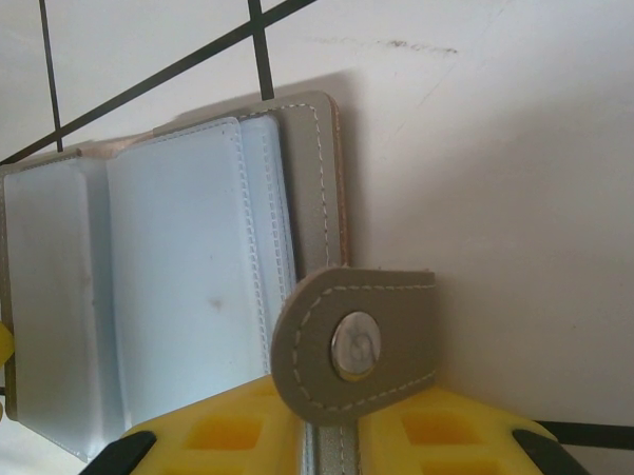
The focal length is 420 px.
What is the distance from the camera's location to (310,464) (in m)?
0.091

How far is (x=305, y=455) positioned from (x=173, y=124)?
97 mm

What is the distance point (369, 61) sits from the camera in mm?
90

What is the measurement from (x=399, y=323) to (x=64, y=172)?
0.386 feet

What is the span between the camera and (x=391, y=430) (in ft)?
0.209

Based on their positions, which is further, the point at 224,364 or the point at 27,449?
the point at 27,449

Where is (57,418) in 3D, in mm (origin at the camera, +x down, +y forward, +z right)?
(62, 142, -88)

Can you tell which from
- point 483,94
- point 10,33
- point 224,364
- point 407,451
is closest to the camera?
point 407,451

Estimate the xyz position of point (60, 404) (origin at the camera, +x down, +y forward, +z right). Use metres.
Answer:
(0.056, 0.140, -0.086)

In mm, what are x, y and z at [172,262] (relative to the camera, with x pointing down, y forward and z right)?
(7, 110, -38)

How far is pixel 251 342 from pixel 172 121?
7.1 cm

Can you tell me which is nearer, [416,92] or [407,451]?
[407,451]

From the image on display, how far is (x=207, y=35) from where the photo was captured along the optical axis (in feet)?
0.379

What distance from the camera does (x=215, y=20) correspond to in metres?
0.114

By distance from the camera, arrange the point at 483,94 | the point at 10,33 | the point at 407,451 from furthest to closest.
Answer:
the point at 10,33 → the point at 483,94 → the point at 407,451

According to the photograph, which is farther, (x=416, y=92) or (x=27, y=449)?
(x=27, y=449)

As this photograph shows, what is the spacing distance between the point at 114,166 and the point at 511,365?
0.116 m

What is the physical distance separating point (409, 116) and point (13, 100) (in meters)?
0.176

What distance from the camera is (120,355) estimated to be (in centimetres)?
12.5

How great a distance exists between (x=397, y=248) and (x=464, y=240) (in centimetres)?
1.4

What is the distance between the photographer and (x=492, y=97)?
3.05 inches

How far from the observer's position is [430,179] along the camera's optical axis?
8.4cm

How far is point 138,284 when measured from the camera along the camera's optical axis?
11.8 centimetres
